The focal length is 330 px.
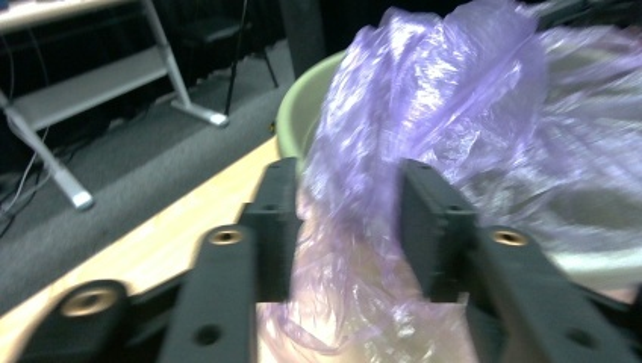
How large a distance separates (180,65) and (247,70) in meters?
0.508

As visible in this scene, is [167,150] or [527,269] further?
[167,150]

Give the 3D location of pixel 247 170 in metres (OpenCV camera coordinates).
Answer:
(-0.106, -0.017, 0.475)

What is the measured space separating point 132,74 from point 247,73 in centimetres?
82.0

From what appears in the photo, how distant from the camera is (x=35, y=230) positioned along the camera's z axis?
1.343 m

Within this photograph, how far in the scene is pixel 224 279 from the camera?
0.062 m

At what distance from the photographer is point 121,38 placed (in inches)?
69.24

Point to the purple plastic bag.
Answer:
(424, 97)

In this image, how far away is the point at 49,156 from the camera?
1519mm

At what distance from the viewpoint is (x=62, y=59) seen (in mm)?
1582

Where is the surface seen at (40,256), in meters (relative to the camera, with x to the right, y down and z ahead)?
(-1.068, 0.284, 1.238)

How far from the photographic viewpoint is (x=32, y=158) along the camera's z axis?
1590 millimetres

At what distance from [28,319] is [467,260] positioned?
423 mm

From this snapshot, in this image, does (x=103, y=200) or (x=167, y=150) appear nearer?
(x=103, y=200)

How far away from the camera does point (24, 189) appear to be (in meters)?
1.539

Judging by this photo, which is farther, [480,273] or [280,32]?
[280,32]

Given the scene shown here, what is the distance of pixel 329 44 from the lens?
148.4 cm

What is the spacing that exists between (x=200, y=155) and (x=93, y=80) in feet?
2.139
